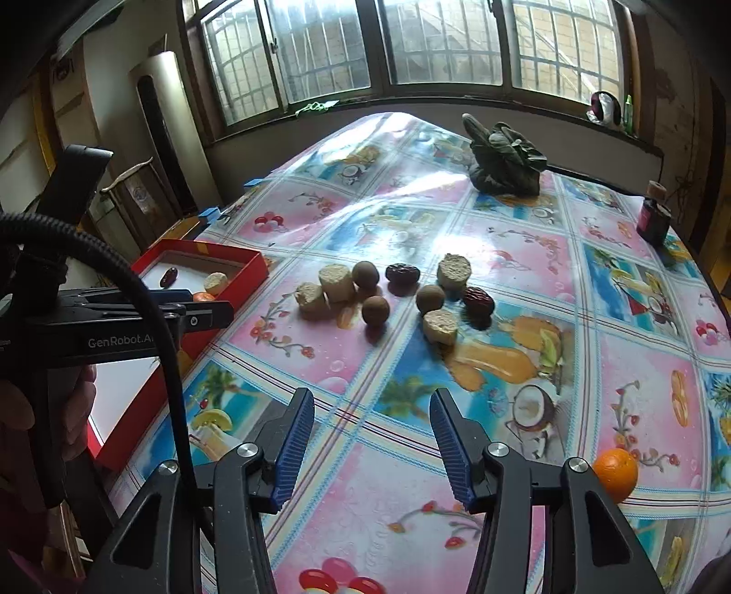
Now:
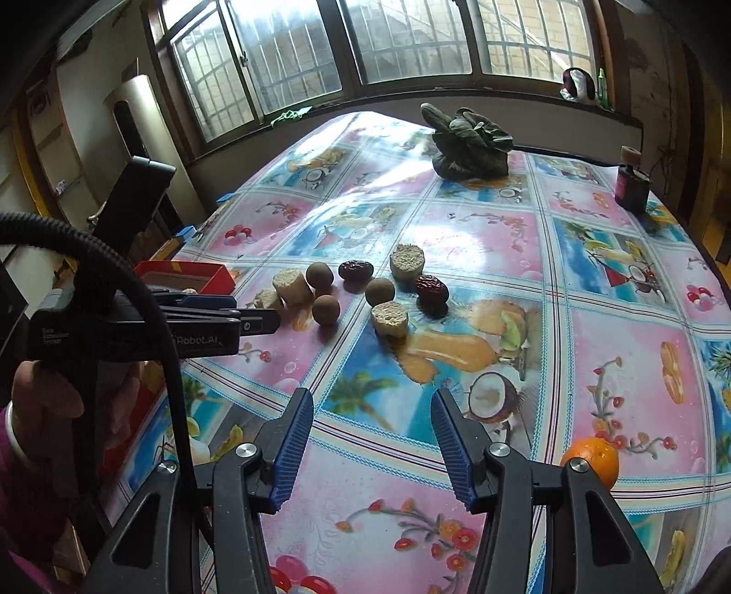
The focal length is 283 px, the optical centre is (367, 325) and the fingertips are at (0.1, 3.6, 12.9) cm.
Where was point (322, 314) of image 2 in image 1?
[372, 315]
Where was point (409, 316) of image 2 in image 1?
[458, 325]
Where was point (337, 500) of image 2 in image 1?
[390, 501]
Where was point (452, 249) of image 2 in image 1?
[494, 264]
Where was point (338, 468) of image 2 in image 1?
[390, 470]
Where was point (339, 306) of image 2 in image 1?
[389, 308]
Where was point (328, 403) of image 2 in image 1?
[380, 405]
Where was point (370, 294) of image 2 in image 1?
[422, 300]
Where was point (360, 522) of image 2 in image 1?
[413, 522]
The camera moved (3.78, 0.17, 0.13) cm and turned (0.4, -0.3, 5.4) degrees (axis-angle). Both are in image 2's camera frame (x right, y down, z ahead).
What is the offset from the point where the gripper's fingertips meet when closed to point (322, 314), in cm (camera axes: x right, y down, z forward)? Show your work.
In image 1: (372, 315)
Lens distortion: small
Without the rotation = (372, 315) rotated by (-0.4, 0.3, -5.4) degrees = (373, 316)
Shift in x = 373 - 322 = 51 px
Pixels from centre = 373 - 367 = 6 px
Depth = (focal length · move right - pixels from centre · move ahead) / shift = (283 · 3.78 - 6 · 0.13) / 51 = (1069.74 - 0.78) / 51 = 1068.96 / 51 = 21.0 cm
Right of the camera = (x - centre x) · depth / focal length = (322 - 367) · 21.0 / 283 = -3.3 cm
Down from the camera = (y - centre y) · depth / focal length = (314 - 325) · 21.0 / 283 = -0.8 cm
From the fingertips = (right, down, depth) - fingertips = (-3.3, -0.8, 21.0) - (0.1, 3.6, 12.9) = (-3.4, -4.4, 8.1) cm
Between the fingers? no
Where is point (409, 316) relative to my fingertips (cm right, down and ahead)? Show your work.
In image 1: (458, 325)
Lens distortion: small
Without the rotation = (458, 325) rotated by (-0.4, 0.3, -5.4) degrees = (459, 318)
Shift in x = 459 - 409 = 50 px
Pixels from centre = 459 - 367 = 92 px
Depth = (focal length · move right - pixels from centre · move ahead) / shift = (283 · 3.78 - 92 · 0.13) / 50 = (1069.74 - 11.96) / 50 = 1057.78 / 50 = 21.2 cm
Right of the camera = (x - centre x) · depth / focal length = (409 - 367) · 21.2 / 283 = 3.1 cm
Down from the camera = (y - centre y) · depth / focal length = (316 - 325) · 21.2 / 283 = -0.7 cm
From the fingertips = (right, down, depth) - fingertips = (3.1, -0.7, 21.2) - (0.1, 3.6, 12.9) = (3.0, -4.3, 8.3) cm
Between the fingers? no
